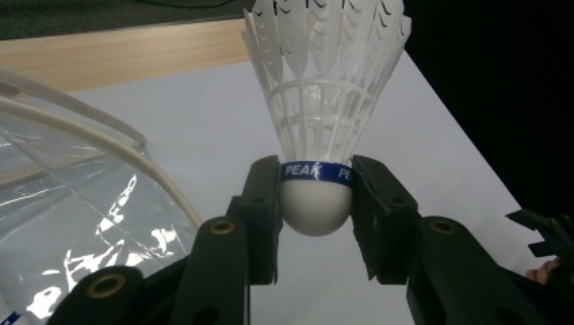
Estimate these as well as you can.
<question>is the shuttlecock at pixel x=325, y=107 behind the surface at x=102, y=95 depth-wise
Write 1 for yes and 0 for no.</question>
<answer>0</answer>
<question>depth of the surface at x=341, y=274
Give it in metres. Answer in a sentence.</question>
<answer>From the viewpoint of this photo, the surface at x=341, y=274 is 0.352 metres away.</answer>
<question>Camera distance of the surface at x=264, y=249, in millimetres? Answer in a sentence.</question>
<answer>From the viewpoint of this photo, the surface at x=264, y=249 is 76 millimetres away.</answer>
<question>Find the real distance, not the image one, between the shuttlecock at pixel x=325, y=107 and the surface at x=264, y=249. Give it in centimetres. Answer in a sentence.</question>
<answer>The shuttlecock at pixel x=325, y=107 and the surface at x=264, y=249 are 4.2 centimetres apart.</answer>
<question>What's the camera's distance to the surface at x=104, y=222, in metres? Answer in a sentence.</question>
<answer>The distance from the camera to the surface at x=104, y=222 is 0.287 metres.</answer>
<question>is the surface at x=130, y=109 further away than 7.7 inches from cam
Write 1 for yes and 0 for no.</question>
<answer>1</answer>
